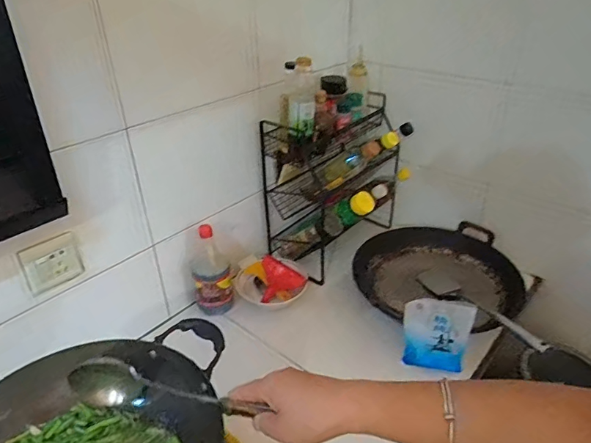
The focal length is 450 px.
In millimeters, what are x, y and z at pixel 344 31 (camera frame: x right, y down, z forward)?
(133, -509, 1197)

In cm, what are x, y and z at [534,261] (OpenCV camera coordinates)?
(61.3, 10.2, 114.0)

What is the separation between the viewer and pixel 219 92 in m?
1.01

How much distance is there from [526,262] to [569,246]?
0.15m

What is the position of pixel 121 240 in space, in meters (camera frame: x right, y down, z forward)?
(-0.339, 0.038, 0.868)

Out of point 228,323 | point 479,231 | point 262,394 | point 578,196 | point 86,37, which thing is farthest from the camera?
point 479,231

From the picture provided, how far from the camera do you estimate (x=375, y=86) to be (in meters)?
1.32

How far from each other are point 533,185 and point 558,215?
90 millimetres

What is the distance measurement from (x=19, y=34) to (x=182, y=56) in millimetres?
449

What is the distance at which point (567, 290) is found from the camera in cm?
113.2

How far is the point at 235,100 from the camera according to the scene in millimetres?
1022

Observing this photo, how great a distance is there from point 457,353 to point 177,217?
28.66 inches

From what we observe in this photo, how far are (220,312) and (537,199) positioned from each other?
0.76 m

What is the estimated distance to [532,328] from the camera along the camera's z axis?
4.207ft

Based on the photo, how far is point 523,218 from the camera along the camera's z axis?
108.3 centimetres

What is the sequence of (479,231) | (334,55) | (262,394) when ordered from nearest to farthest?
1. (262,394)
2. (479,231)
3. (334,55)

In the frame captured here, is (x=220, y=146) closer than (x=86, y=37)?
No

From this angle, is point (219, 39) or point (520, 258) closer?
point (219, 39)

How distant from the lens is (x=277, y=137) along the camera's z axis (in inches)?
41.11

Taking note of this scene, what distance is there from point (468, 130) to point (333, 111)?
1.068 ft

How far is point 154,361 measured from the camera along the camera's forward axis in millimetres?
650

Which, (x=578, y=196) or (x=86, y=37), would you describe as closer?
(x=86, y=37)

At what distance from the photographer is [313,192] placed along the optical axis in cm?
106.7
